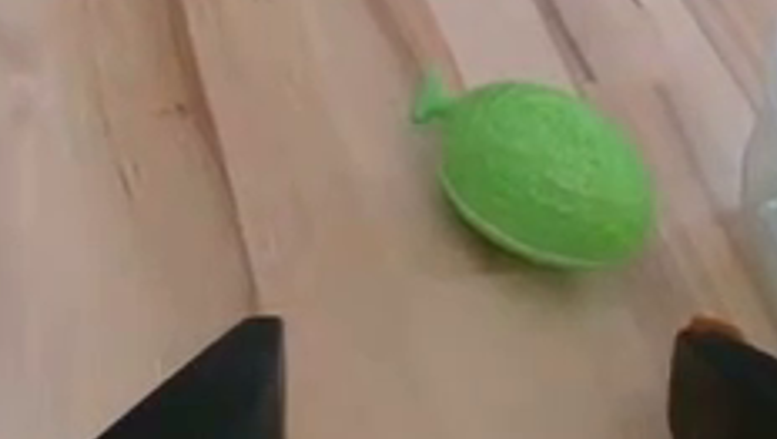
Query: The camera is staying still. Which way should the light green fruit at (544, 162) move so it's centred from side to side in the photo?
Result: left
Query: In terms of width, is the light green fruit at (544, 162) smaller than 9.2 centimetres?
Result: yes
